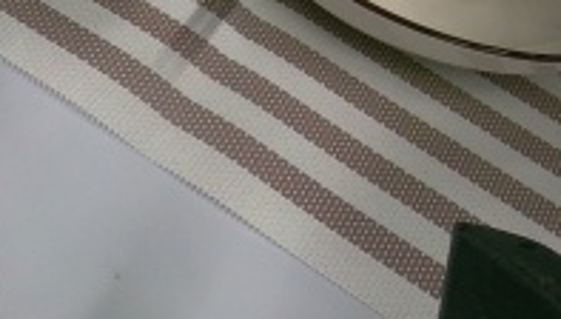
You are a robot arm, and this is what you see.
Tell me the distance from the viewpoint to the spot at <78, 220>. [centimeters] A rough figure will do. ~16 cm
Where along the depth axis is the spot at <385, 27>, counting from the camera in centimeters? A rough figure will do. ~20 cm
If I'm looking through this camera, how far away is the spot at <462, 286> in centimeters? A rough figure will do. ~9 cm
how far away is the spot at <78, 220> from the spot at <462, 286>
[centimeters] A rough figure will do. ~11 cm
